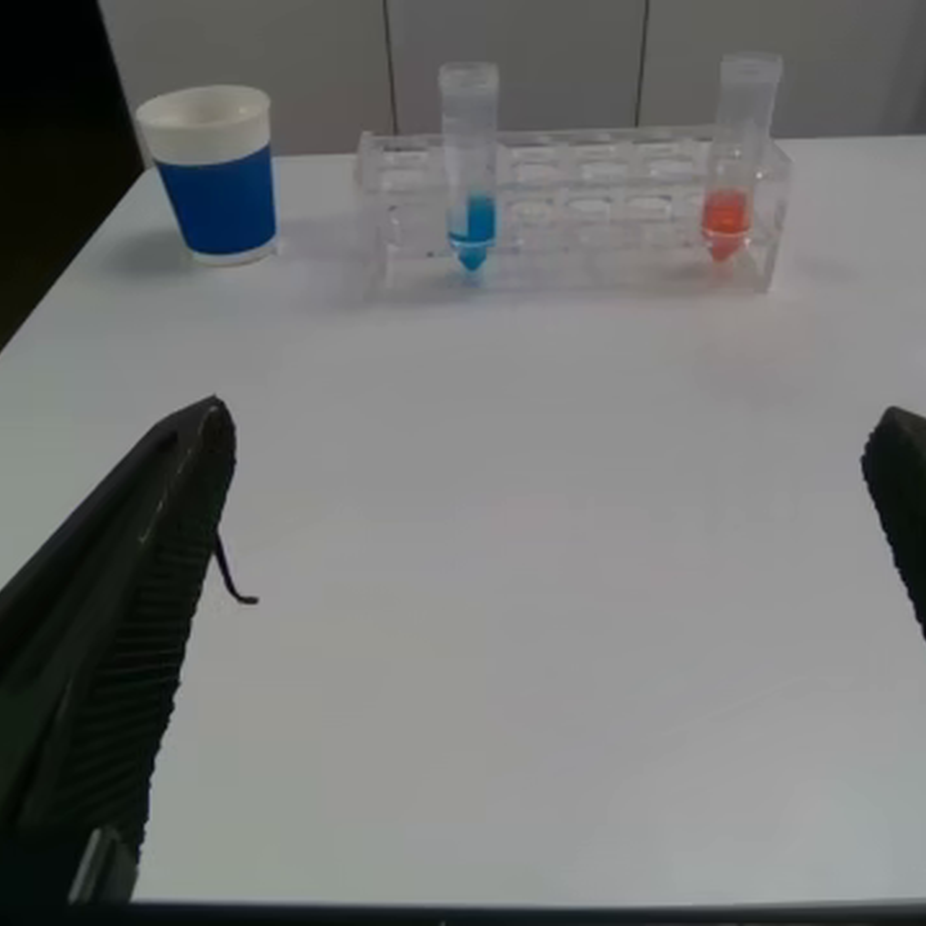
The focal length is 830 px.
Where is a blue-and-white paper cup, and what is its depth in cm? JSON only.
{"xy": [219, 145], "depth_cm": 47.4}
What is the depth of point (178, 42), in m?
1.197
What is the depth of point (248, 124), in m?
0.475
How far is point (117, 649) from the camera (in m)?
0.079
